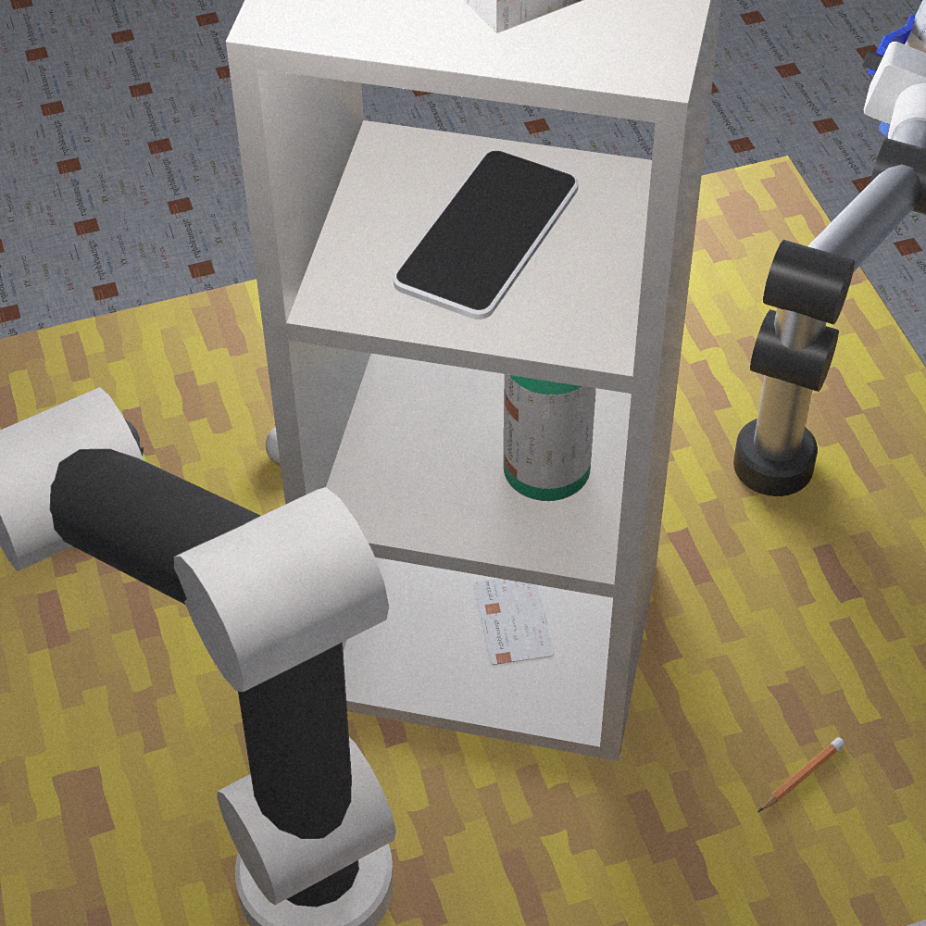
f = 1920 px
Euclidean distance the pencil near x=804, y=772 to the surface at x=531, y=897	0.24 m
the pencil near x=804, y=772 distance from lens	1.54 m
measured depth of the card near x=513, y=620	1.63 m
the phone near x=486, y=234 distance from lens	1.28 m
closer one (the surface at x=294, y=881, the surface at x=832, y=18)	the surface at x=294, y=881
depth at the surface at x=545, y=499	1.43 m
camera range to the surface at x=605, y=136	3.17 m
